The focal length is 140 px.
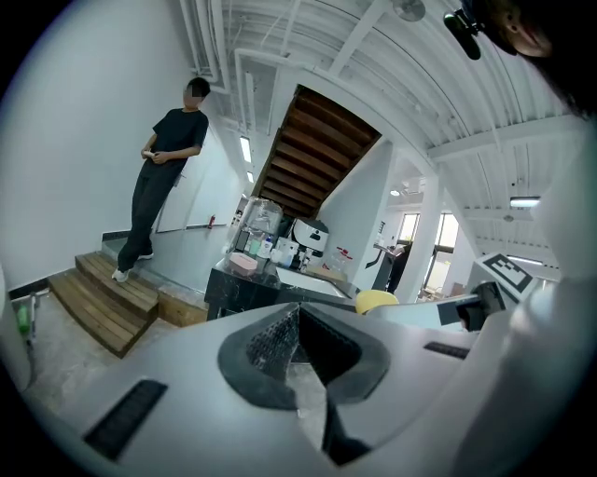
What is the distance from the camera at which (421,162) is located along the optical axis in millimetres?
1486

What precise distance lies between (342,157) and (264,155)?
2.234 meters

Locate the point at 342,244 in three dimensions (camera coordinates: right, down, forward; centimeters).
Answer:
(58.1, 11.8, 182.6)

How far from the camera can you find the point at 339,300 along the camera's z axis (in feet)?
2.117

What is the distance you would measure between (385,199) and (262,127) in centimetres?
245.2

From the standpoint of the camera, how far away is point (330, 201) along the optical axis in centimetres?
259.8

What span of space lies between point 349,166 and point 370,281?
1780mm

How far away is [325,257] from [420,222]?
4.913ft

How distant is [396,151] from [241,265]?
7.165 ft

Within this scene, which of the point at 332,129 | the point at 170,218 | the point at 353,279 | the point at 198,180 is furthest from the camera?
the point at 198,180

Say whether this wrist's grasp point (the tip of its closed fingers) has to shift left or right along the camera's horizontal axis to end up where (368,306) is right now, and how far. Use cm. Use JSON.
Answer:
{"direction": "right", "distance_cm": 6.3}

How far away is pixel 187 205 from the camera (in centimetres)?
234.3

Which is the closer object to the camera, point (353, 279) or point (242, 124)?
point (353, 279)

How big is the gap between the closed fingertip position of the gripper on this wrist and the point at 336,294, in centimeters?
73.6

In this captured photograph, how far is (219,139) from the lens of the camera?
237.4cm

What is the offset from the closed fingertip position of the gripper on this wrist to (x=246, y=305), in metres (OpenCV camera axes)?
(-0.212, 0.218, 0.389)

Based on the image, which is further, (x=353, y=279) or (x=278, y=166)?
(x=278, y=166)

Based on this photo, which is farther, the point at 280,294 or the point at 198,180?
the point at 198,180

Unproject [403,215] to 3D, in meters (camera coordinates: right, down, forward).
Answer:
(2.993, -0.578, 3.489)

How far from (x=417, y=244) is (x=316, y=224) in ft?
4.801

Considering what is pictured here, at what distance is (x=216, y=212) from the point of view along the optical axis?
4.072 metres

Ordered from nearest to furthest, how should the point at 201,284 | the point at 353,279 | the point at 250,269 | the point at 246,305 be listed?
the point at 246,305 < the point at 250,269 < the point at 201,284 < the point at 353,279

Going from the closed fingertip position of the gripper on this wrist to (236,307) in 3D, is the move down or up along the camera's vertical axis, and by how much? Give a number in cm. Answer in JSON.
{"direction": "down", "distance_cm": 23.0}

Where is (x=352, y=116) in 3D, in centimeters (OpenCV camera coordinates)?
(71.2, -160.3, 149.3)

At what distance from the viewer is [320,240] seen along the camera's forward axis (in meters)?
2.028

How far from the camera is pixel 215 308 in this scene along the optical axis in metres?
0.480

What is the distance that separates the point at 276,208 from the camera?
194.6 cm
